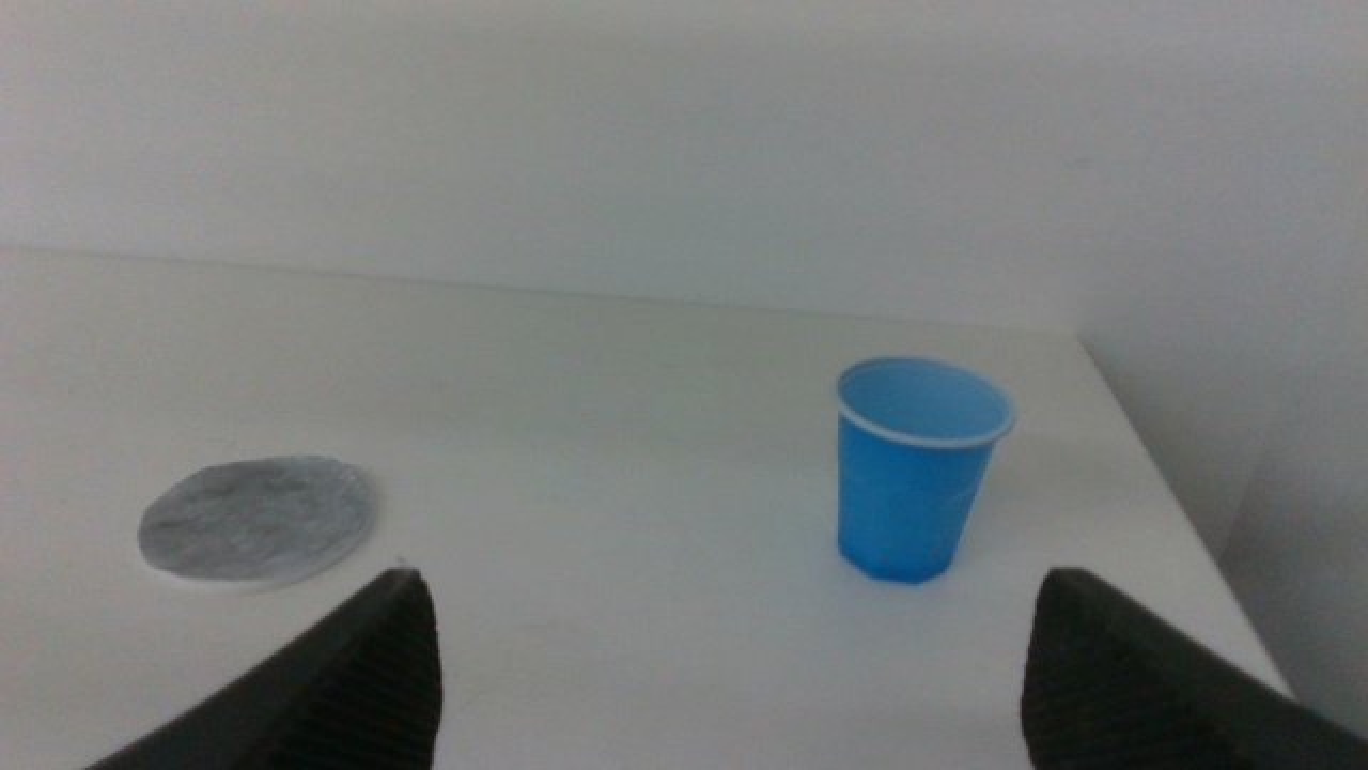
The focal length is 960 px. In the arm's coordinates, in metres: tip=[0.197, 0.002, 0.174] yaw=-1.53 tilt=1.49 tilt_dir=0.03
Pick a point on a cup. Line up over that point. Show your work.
Cup: pixel (928, 416)
Where the gripper would land: below the picture
Gap right in the picture ≈ 0.102 m
Gap up in the picture ≈ 0.268 m
Picture right, in the arm's axes = (cos(yaw), sin(yaw)) = (cos(-1.53), sin(-1.53)) = (0.041, -0.999)
Picture up, in the arm's axes = (-sin(yaw), cos(yaw)) = (0.999, 0.041)
Move = gap right × picture right + gap up × picture up = 0.102 × (0.041, -0.999) + 0.268 × (0.999, 0.041) = (0.272, -0.091) m
Target = tip + move = (0.197, 0.002) + (0.272, -0.091) = (0.469, -0.089) m
Distance to move = √(0.272² + (-0.091)²) = 0.287 m
Already lined up (within 0.02 m)? 0.287 ≥ 0.02, so no
